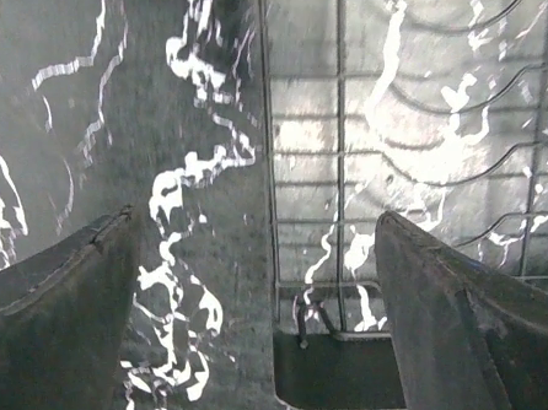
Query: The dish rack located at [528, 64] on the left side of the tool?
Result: No.
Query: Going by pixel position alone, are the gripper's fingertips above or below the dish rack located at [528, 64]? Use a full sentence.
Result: In the photo, the gripper's fingertips are below the dish rack located at [528, 64].
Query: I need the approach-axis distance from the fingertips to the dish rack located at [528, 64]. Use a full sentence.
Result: The remaining forward travel before the fingers are even with the dish rack located at [528, 64] is 0.11 m.
